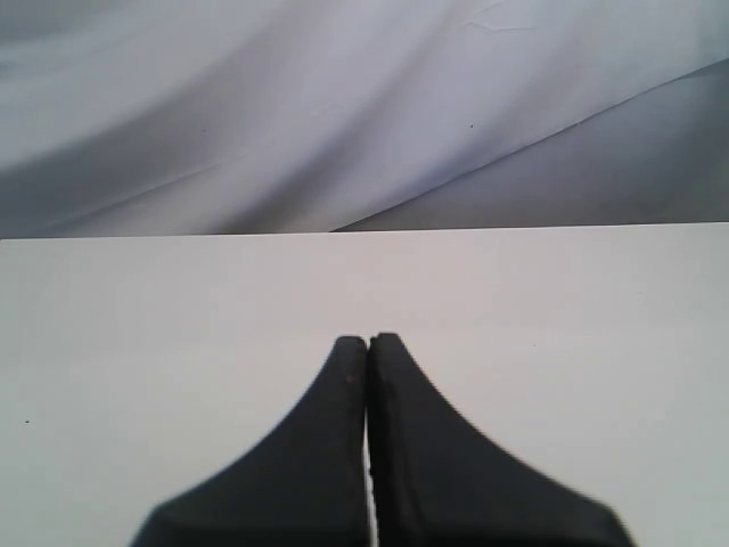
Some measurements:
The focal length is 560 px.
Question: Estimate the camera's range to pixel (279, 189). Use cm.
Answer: 92.0 cm.

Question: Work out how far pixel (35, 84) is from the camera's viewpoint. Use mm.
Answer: 851 mm.

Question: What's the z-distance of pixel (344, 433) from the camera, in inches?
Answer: 3.0 in.

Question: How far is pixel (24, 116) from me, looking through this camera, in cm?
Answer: 86.4 cm.

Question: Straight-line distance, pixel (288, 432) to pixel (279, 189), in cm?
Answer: 86.0 cm.

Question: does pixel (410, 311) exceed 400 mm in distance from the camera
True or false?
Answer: True.

